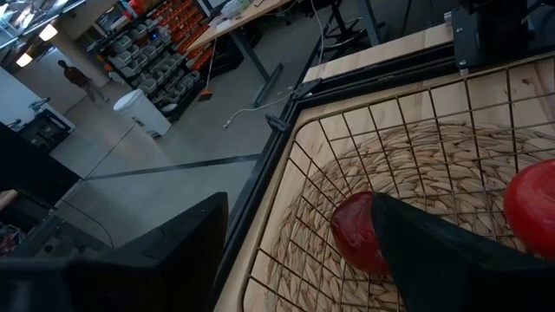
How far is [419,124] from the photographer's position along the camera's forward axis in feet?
1.345

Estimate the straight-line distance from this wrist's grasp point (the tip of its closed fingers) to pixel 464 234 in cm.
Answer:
5.4

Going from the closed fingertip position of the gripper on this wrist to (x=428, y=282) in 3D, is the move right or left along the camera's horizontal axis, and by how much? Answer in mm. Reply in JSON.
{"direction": "right", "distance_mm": 30}

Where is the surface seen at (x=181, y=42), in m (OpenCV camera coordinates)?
(-1.319, -1.574, 3.768)

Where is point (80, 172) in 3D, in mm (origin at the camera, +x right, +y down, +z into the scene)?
(-2793, 188, 3900)

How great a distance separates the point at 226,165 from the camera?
235.1 centimetres

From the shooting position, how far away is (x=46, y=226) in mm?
2022

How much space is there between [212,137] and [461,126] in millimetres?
2709

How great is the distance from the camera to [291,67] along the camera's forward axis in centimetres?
309.1

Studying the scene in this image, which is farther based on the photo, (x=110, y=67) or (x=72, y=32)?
(x=72, y=32)

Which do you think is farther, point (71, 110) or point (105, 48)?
point (71, 110)

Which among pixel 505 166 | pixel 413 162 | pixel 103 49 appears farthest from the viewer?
pixel 103 49

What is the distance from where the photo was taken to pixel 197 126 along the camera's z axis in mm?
3306

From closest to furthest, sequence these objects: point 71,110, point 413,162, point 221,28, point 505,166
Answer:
point 505,166 → point 413,162 → point 221,28 → point 71,110

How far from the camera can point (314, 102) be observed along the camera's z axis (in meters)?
0.603

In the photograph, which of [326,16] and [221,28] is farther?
[326,16]

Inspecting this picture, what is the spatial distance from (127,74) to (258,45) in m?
1.863

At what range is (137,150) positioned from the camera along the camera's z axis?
3.730 m

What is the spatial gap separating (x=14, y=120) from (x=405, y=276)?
5676 millimetres

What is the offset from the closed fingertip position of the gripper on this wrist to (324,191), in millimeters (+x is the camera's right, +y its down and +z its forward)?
(57, 29, 306)

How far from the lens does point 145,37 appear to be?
3.526 metres

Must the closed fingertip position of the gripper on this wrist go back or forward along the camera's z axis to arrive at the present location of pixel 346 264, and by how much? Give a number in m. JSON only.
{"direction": "forward", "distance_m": 0.213}

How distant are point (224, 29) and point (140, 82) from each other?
178.5 cm

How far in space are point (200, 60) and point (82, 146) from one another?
7.563ft

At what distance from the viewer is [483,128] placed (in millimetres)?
348

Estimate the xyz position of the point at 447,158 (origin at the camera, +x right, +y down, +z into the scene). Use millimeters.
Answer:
(208, -1, 346)

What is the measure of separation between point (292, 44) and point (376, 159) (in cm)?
346.0
